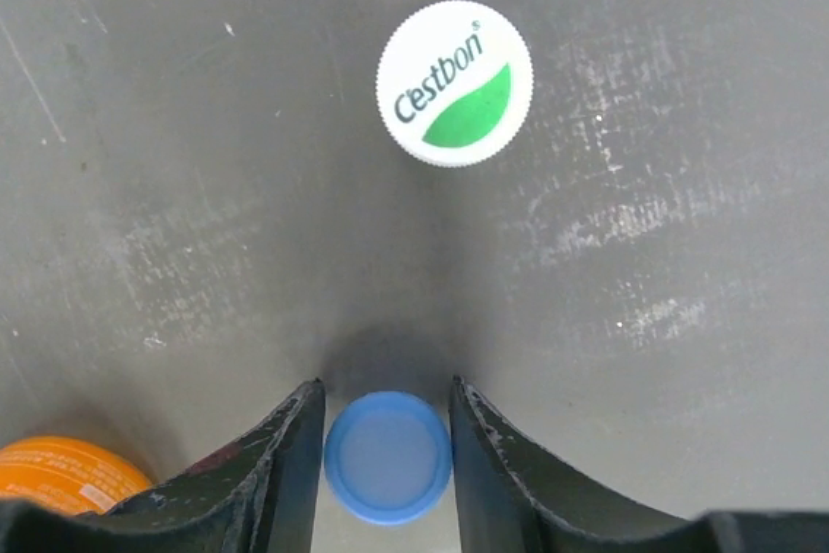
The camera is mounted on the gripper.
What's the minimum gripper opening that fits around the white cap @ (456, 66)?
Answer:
3.2 centimetres
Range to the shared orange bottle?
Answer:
14.9 centimetres
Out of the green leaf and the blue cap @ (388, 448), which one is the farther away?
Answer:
the blue cap
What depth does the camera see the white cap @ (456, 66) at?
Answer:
11.5 centimetres
